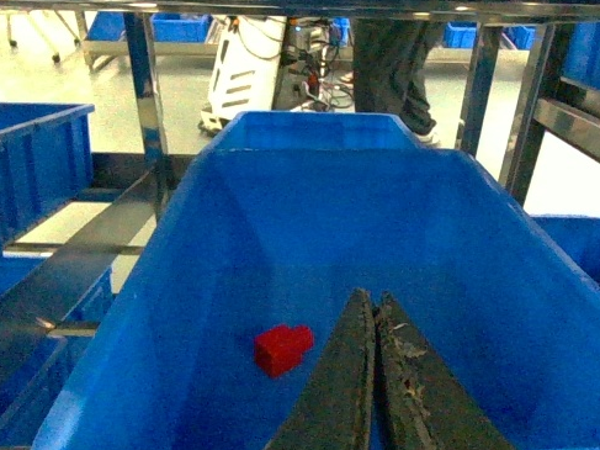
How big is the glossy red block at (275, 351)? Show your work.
Real size ≈ 6.6 cm
Edges: (255, 362), (313, 333)
Size in pixels = √((313 − 255)² + (362 − 333)²) = 65 px
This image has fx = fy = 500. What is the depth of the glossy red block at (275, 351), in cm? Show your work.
Distance from the camera = focal length × real size / size in pixels = 500 × 6.6 / 65 = 50.8 cm
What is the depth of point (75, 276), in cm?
68.0
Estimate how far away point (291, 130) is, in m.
1.03
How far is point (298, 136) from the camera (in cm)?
104.0
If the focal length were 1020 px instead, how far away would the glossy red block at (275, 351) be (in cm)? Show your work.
Distance from the camera = focal length × real size / size in pixels = 1020 × 6.6 / 65 = 103.6 cm
